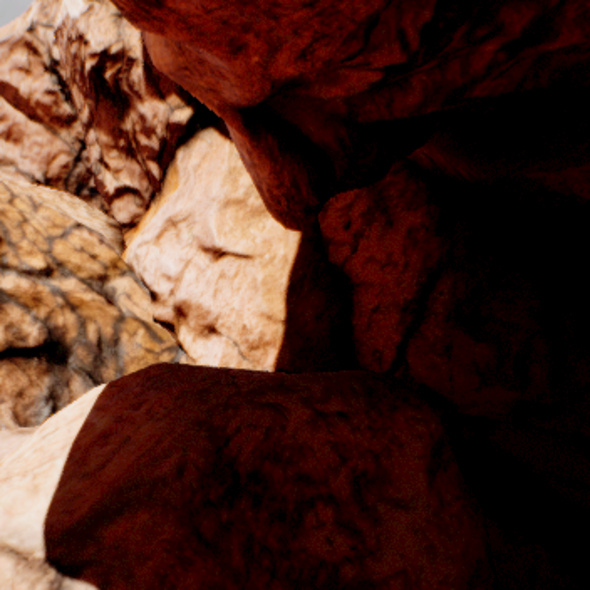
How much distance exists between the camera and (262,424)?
130 inches

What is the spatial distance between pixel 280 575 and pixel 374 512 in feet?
3.27

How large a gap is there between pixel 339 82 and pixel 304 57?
60.8 inches

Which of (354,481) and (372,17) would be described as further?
(372,17)

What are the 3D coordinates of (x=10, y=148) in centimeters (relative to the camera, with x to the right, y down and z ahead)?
(-1841, -943, 3355)

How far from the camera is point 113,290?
19560 millimetres

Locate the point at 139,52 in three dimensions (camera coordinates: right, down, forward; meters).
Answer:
(-6.40, -9.69, 22.27)

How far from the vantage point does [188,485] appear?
9.30ft

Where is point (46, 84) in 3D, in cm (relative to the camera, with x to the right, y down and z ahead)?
(-1456, -1213, 3091)

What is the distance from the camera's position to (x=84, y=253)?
778 inches

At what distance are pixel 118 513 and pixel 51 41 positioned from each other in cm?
3390

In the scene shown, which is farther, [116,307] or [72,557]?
[116,307]

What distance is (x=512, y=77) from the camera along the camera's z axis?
6.89m

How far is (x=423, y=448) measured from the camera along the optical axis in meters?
4.19

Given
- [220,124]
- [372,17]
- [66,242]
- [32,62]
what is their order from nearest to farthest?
[372,17], [66,242], [220,124], [32,62]

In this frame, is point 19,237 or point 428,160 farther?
point 19,237

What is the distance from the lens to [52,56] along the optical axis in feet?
99.6

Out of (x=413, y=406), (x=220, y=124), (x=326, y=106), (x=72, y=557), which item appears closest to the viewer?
(x=72, y=557)

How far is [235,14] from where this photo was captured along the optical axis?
15.9 feet

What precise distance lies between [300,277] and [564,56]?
13454 mm

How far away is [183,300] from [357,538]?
55.4 ft

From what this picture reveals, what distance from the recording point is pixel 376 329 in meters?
18.2

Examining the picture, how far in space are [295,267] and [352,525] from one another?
1618 centimetres
